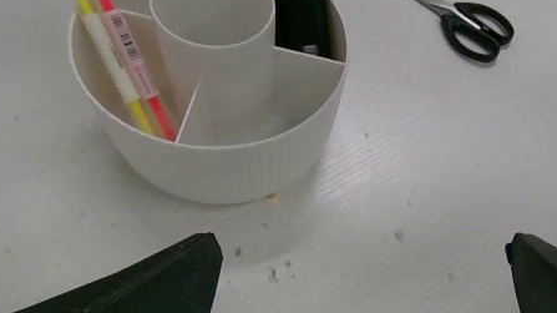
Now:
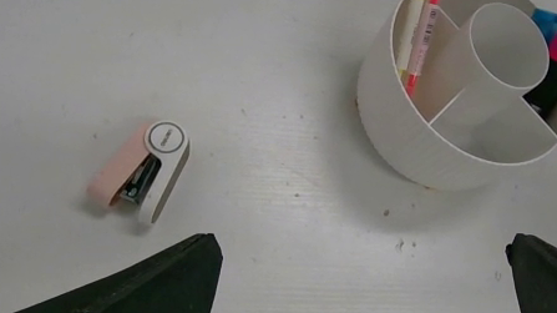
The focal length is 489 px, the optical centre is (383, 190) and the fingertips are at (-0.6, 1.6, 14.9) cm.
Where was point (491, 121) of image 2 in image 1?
[277, 87]
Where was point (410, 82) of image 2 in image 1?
[156, 107]
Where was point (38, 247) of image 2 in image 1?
out of view
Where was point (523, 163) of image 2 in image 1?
[321, 109]
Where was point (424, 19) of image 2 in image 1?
[113, 33]
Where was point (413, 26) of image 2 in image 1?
[108, 48]
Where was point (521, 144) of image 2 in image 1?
[319, 91]
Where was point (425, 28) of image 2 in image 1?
[121, 41]
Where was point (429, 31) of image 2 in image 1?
[129, 42]
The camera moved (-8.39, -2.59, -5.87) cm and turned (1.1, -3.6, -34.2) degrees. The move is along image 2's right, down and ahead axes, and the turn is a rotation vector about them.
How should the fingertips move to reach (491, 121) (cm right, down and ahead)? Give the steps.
Same point in image 1: (277, 87)
Lens distortion: small
With the camera's turn undone = (277, 87) rotated by (-1.1, 3.6, 34.2) degrees = (380, 65)
Shift in x = 380 − 491 = -111 px
Pixels from centre = 380 − 383 = -3 px
Depth = (focal length × move right − pixels from centre × move ahead) ÷ shift = (489 × (-8.39) − (-3) × (-5.87)) ÷ (-111) = (-4102.71 − 17.61) ÷ (-111) = -4120.32 ÷ (-111) = 37.1 cm
Right of the camera = (x − centre x) × depth ÷ focal length = (491 − 383) × 37.1 ÷ 489 = 8.2 cm
Down from the camera = (y − centre y) × depth ÷ focal length = (121 − 190) × 37.1 ÷ 489 = -5.2 cm
From the fingertips = (right, down, depth) − fingertips = (8.2, -5.2, 37.1) − (-0.6, 1.6, 14.9) = (8.8, -6.8, 22.2) cm
Between the fingers? no
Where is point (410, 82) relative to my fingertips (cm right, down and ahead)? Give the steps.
Same point in image 1: (156, 107)
Lens distortion: small
With the camera's turn undone = (156, 107) rotated by (-1.1, 3.6, 34.2) degrees = (272, 17)
Shift in x = 272 − 410 = -138 px
Pixels from centre = 272 − 383 = -111 px
Depth = (focal length × move right − pixels from centre × move ahead) ÷ shift = (489 × (-8.39) − (-111) × (-5.87)) ÷ (-138) = (-4102.71 − 651.57) ÷ (-138) = -4754.28 ÷ (-138) = 34.5 cm
Right of the camera = (x − centre x) × depth ÷ focal length = (410 − 383) × 34.5 ÷ 489 = 1.9 cm
Down from the camera = (y − centre y) × depth ÷ focal length = (82 − 190) × 34.5 ÷ 489 = -7.6 cm
From the fingertips = (right, down, depth) − fingertips = (1.9, -7.6, 34.5) − (-0.6, 1.6, 14.9) = (2.5, -9.2, 19.6) cm
Between the fingers? no
